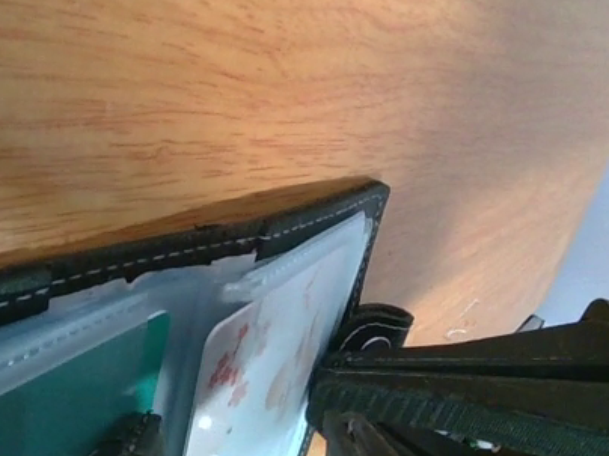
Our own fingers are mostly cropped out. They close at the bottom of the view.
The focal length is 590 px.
**How do I get my jaws over to the thin whitish credit card? Need all three directions.**
Roughly 4mm to the right, 2mm up and 22mm forward.

